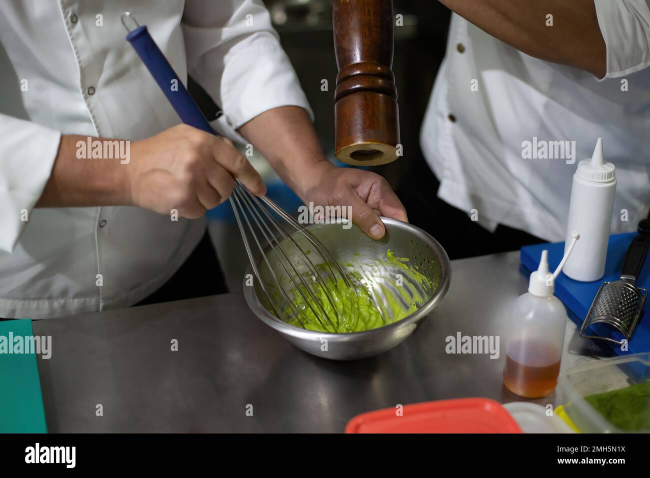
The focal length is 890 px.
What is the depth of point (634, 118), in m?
1.24
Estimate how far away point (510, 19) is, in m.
1.10
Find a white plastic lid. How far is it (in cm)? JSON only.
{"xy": [536, 419], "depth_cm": 92.1}
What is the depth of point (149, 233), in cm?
121.0
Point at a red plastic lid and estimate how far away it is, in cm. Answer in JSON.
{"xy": [439, 419], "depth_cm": 91.4}
